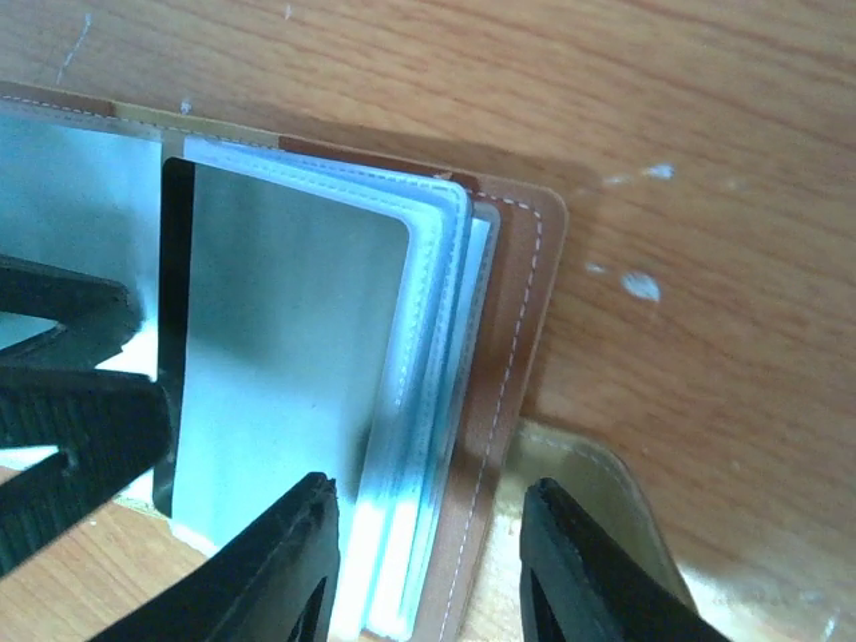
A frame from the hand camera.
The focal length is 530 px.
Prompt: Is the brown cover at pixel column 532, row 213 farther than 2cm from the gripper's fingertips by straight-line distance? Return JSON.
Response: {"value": true}

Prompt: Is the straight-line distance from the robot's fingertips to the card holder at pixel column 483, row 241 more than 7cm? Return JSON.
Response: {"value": false}

